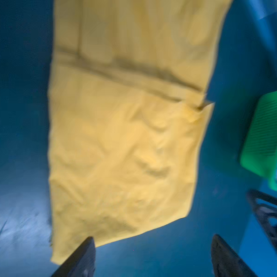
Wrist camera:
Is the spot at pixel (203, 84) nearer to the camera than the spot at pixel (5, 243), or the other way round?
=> The spot at pixel (5, 243).
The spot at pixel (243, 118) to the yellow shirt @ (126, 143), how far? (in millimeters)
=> About 361 mm.
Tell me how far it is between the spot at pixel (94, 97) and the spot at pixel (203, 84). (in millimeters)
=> About 170 mm.
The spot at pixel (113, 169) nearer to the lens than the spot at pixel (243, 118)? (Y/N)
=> Y.
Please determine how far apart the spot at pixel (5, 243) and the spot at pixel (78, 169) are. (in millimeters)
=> About 102 mm.
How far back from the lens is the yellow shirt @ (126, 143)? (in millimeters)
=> About 203 mm.
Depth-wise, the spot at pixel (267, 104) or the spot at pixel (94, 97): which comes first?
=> The spot at pixel (94, 97).
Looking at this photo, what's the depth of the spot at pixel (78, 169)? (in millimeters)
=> About 187 mm.
